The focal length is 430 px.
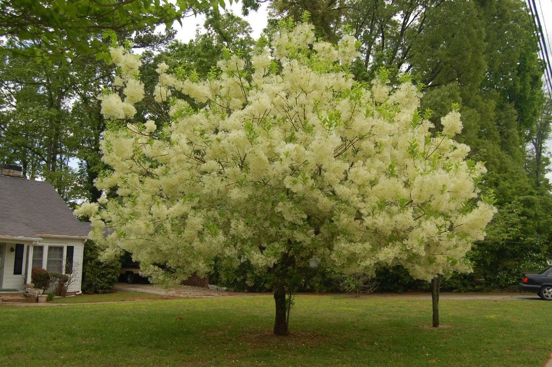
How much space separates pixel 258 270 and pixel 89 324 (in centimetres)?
559

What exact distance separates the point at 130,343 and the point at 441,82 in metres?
18.8

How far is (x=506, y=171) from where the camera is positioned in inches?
841

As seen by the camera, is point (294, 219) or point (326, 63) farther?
point (326, 63)

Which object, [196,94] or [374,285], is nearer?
[196,94]

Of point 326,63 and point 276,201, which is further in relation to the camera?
point 326,63

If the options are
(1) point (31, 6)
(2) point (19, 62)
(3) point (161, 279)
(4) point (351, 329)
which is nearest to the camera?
(1) point (31, 6)

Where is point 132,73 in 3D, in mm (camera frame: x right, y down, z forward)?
(-2789, -2132, 8422)

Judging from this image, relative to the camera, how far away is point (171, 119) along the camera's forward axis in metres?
8.56

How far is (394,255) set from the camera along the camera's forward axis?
6.10 m

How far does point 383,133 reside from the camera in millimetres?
6934

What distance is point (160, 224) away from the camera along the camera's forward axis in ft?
24.8

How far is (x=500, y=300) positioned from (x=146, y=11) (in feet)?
54.7

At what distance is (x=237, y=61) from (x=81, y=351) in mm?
6034

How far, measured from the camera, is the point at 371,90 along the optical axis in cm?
879

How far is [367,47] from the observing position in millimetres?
23016

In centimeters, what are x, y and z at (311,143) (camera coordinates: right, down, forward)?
(53, -59, 636)

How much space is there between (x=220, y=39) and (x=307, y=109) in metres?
17.7

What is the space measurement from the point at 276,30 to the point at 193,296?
12.4 metres

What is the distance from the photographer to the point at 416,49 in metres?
21.9

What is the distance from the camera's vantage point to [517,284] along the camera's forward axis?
64.1 feet

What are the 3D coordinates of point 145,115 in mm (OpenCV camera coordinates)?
(-7508, -3888, 24891)

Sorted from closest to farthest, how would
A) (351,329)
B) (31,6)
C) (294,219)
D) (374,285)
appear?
(31,6) < (294,219) < (351,329) < (374,285)
